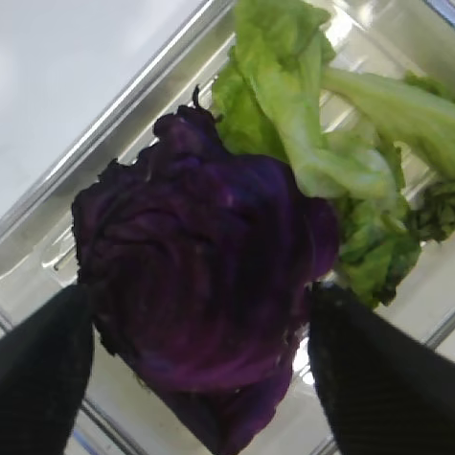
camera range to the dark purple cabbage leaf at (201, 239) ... 164 mm.
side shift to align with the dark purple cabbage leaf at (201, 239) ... Right by 1 mm.
